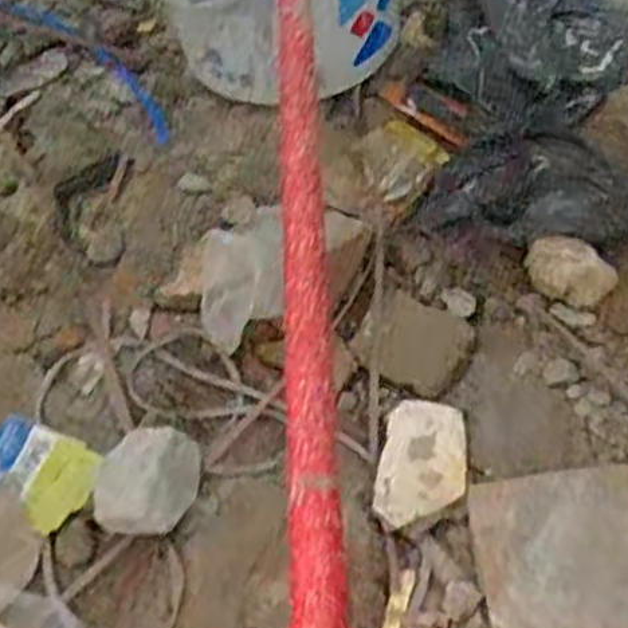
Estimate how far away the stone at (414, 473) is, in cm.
68.8
